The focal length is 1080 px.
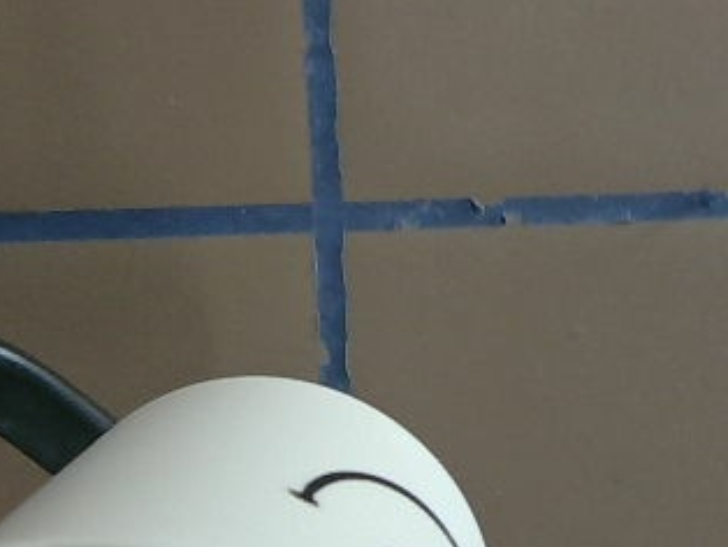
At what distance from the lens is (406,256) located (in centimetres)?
34.8

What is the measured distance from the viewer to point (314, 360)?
341 mm

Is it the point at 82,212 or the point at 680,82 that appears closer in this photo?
the point at 82,212

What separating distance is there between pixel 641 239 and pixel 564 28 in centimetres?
7.6

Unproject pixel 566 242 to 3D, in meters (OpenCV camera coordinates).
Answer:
(0.067, -0.010, 0.353)

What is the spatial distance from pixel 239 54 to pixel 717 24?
164 mm

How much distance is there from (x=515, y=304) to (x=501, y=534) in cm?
7.3

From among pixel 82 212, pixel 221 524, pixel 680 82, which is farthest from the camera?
pixel 680 82

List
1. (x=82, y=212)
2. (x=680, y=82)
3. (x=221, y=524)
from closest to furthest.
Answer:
(x=221, y=524)
(x=82, y=212)
(x=680, y=82)

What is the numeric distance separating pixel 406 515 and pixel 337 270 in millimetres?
184

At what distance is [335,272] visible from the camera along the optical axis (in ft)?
1.131

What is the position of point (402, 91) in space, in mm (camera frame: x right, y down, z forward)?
(13, -60, 353)

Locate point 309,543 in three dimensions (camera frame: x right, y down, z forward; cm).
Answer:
(-0.7, 3.5, 13.9)

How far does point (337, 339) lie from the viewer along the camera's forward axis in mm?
342

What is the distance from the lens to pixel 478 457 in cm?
34.3

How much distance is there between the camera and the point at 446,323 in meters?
0.346

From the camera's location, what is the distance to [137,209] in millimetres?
340

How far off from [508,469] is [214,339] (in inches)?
4.01

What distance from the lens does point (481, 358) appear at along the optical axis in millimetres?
346

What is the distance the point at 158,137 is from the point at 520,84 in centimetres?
12.0

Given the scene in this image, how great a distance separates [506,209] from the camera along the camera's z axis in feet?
1.156

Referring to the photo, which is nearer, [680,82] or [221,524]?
[221,524]

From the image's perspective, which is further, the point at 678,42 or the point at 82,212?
the point at 678,42
